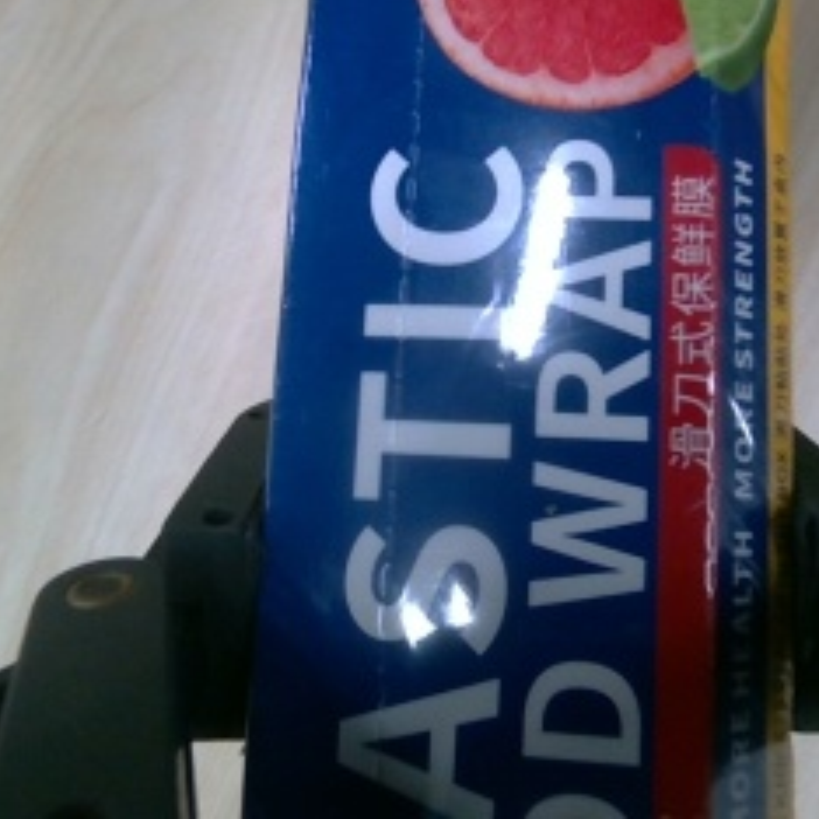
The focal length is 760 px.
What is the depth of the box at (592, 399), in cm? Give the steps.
Actual size ~ 4.3 cm
Endpoints: (274, 399), (785, 399)
Apparent size = 785 - 274 = 511 px
Depth = focal length * actual size / apparent size = 760 * 4.3 / 511 = 6.4 cm
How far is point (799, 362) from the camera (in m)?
0.205
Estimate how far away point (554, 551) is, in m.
0.060
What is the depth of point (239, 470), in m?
0.080
